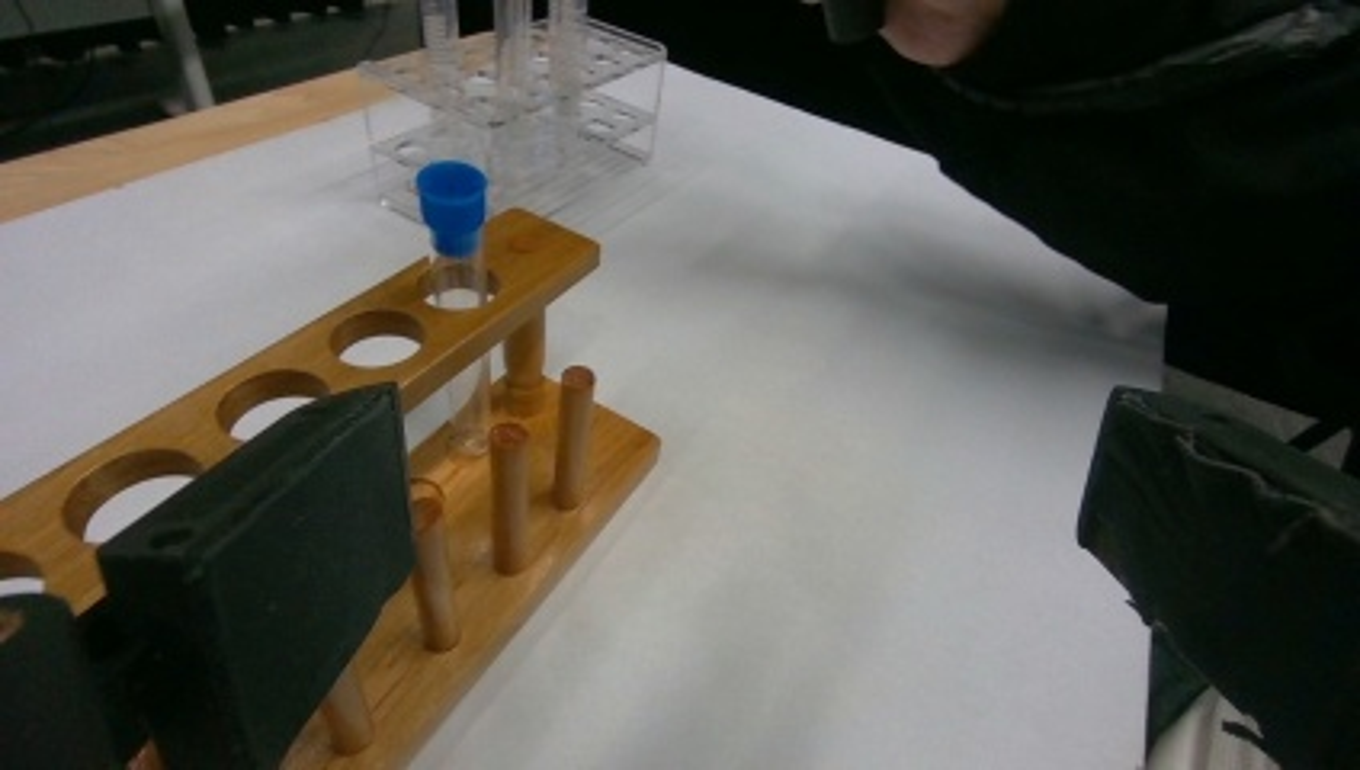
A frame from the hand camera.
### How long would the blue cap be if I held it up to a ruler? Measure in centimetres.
Roughly 2 cm.

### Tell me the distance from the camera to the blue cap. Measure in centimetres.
Roughly 17 cm.

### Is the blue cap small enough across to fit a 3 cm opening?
Yes.

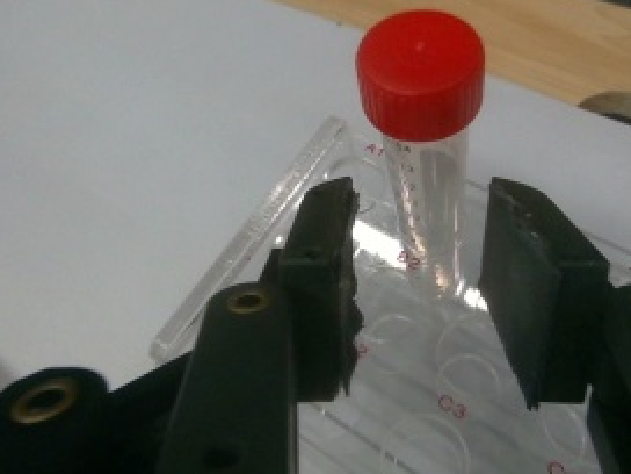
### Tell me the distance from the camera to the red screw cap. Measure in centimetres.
Roughly 8 cm.

